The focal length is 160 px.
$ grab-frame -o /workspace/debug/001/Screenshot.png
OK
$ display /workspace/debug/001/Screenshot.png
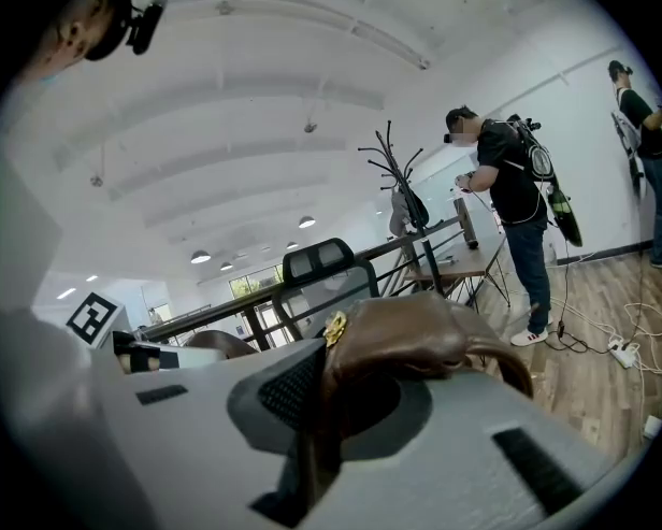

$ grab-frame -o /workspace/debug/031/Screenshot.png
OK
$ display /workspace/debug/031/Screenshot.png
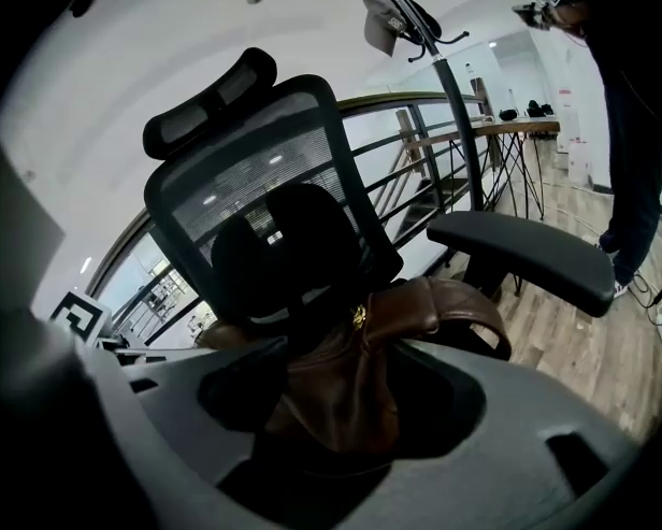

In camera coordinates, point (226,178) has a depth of 0.28 m.
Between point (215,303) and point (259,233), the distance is 0.19 m.
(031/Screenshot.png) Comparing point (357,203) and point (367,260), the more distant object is point (367,260).
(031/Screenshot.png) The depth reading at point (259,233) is 0.31 m.
